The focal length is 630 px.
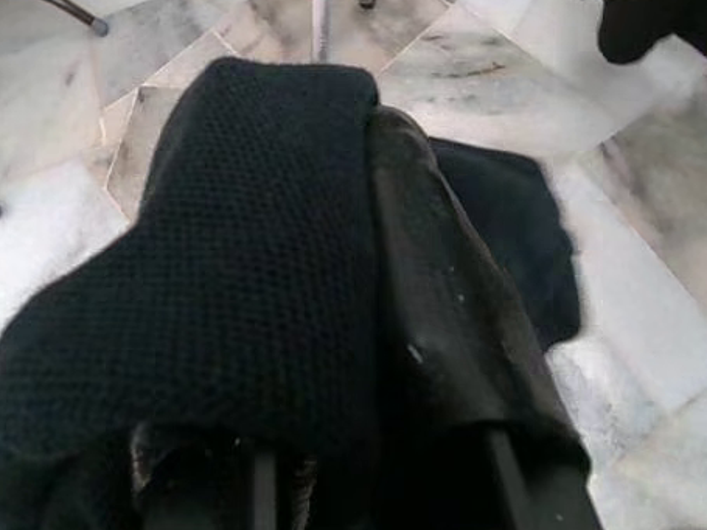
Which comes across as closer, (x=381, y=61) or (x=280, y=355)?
(x=280, y=355)

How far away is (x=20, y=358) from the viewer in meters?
0.07

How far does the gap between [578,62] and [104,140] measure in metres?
0.75

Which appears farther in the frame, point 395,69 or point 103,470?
point 395,69

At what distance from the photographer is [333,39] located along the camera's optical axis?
102.5 centimetres

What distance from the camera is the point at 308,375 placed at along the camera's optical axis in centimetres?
7.3

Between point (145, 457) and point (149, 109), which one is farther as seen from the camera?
point (149, 109)

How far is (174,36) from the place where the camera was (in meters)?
1.06

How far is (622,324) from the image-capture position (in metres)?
0.79

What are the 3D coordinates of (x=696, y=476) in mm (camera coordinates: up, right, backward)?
(-221, 360, -709)

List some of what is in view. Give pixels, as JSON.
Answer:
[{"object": "cloth", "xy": [260, 320]}]

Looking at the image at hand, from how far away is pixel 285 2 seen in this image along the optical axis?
1.07m

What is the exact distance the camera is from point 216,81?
0.07 metres

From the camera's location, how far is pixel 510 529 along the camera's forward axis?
74 mm

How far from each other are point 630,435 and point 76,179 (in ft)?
2.74

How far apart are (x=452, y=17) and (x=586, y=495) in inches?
40.89

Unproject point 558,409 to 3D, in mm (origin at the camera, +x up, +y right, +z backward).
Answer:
(-19, 26, -85)
